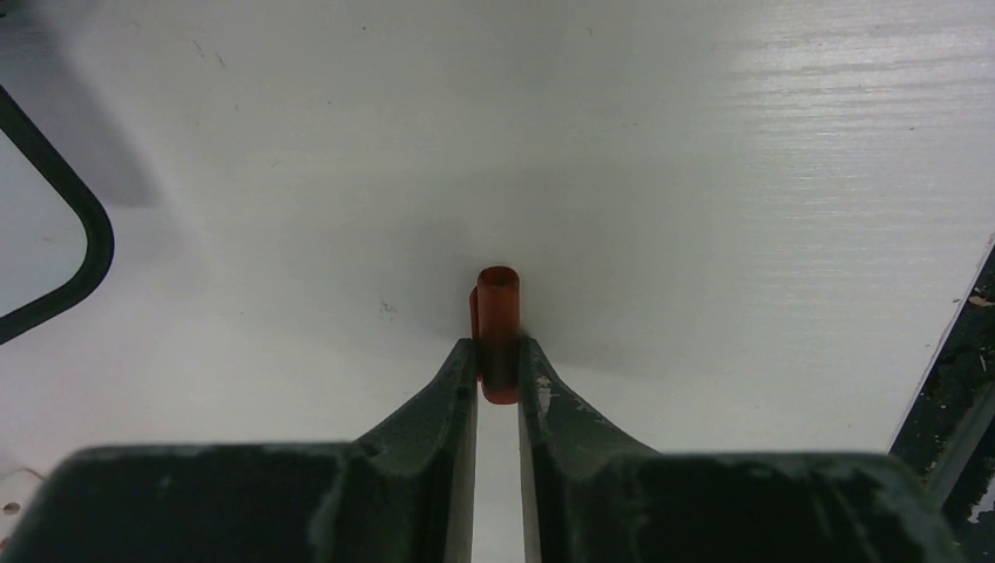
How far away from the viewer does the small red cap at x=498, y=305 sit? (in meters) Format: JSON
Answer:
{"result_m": 0.131}
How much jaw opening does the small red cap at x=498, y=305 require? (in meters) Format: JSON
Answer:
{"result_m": 0.013}
